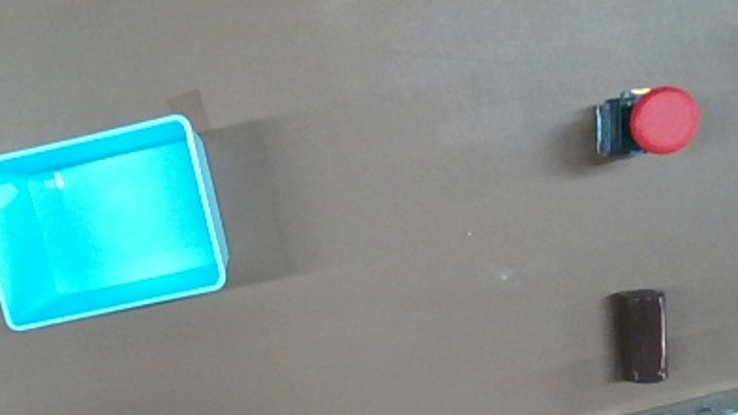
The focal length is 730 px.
### Looking at the picture, what's the actual width of the red button at (665, 117)?
~1.6 inches

### Please tell me the depth of the red button at (665, 117) as seen from the camera.
~16.3 inches

